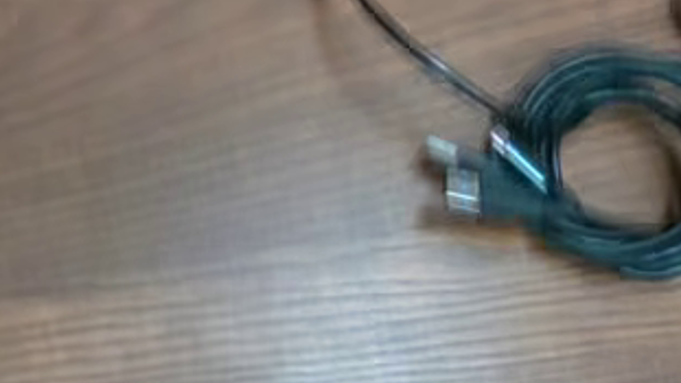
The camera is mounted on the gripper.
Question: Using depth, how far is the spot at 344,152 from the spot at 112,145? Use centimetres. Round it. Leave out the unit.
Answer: 9

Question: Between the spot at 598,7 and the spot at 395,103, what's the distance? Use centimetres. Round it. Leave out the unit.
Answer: 11

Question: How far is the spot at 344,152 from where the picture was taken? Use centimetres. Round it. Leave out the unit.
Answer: 30

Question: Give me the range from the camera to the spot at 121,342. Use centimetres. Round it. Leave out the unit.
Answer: 26

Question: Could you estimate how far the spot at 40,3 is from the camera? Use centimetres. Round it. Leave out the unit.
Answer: 30

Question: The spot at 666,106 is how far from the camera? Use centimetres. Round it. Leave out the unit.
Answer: 31

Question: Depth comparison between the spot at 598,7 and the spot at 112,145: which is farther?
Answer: spot at 598,7

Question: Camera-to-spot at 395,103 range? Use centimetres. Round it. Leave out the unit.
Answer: 31

